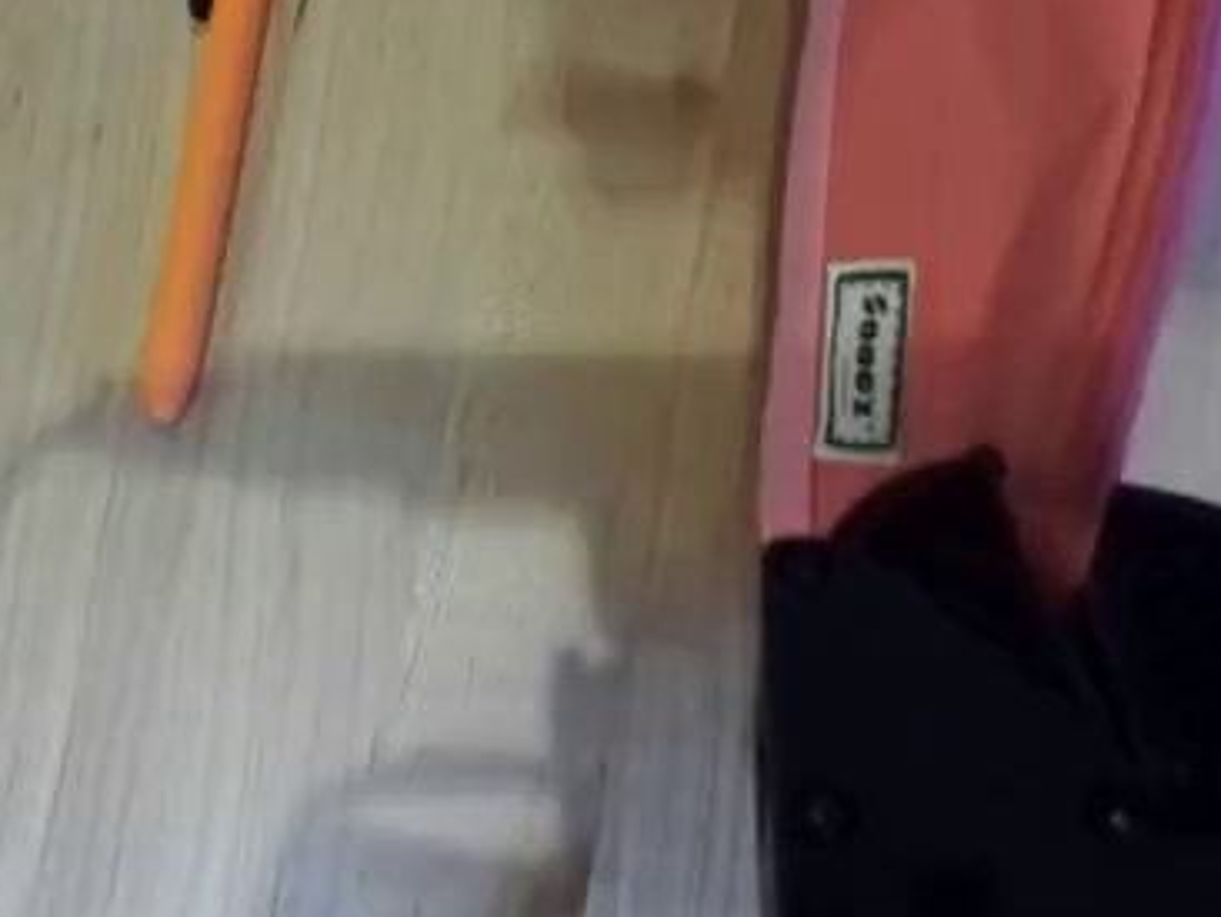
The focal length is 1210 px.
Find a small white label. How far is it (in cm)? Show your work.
Location: (869, 358)
Opposite edges: (859, 460), (871, 260)
Apparent size = sqrt((871 - 859)**2 + (460 - 260)**2) = 200 px
Actual size ~ 3.4 cm
Depth = focal length * actual size / apparent size = 1210 * 3.4 / 200 = 20.6 cm
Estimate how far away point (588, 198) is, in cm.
26.3
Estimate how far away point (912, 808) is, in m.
0.12
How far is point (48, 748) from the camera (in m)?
0.24
